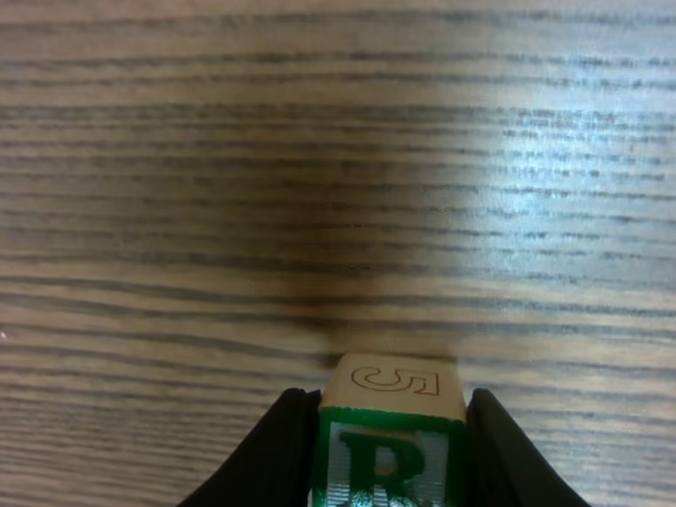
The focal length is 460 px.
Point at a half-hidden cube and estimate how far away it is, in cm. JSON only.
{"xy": [391, 435], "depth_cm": 8.5}
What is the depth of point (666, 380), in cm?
11.0
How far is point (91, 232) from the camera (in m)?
0.120
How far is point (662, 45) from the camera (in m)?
0.098
